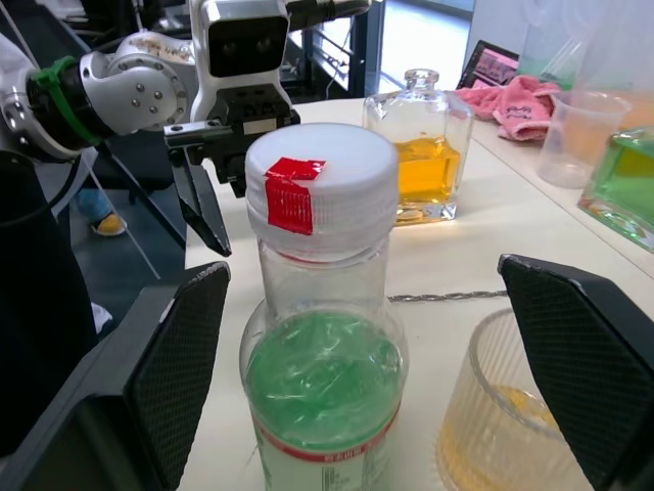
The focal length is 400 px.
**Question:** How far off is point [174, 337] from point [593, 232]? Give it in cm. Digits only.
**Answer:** 44.2

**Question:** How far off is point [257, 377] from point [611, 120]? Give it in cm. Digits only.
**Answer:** 46.0

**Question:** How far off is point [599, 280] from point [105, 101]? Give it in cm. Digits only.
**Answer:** 30.8

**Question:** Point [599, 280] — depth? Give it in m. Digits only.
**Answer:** 0.075

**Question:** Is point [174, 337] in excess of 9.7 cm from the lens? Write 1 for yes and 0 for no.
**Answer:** 0

